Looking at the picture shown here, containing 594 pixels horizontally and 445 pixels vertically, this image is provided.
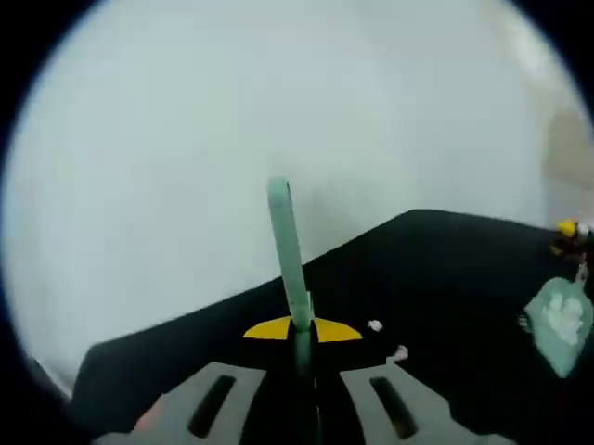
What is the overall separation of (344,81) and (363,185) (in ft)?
1.13

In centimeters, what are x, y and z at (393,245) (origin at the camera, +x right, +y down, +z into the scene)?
(22.4, 4.1, 45.3)

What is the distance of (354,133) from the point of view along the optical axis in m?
0.52

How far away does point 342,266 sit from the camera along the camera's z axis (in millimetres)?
424

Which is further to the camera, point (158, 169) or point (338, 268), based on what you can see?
point (338, 268)

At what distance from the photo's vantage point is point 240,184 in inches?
15.34

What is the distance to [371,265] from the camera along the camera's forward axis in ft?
1.29

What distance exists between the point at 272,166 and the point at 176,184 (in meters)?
0.21

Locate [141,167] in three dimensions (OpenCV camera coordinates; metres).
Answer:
(-0.321, -0.122, 0.277)

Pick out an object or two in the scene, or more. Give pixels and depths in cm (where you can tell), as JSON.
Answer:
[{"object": "plain white wall", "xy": [232, 111], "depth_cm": 34.9}, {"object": "pale green dustpan", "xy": [561, 315]}, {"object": "black tabletop", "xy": [436, 269], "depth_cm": 30.6}, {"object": "thin green broom handle", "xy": [288, 250]}]

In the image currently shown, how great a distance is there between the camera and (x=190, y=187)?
33.9cm

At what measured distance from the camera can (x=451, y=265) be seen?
297 millimetres

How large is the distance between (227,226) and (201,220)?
58 millimetres

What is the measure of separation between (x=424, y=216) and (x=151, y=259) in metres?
0.78

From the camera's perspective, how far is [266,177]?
16.37 inches

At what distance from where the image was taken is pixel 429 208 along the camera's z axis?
0.65 metres

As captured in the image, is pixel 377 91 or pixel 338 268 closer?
pixel 338 268
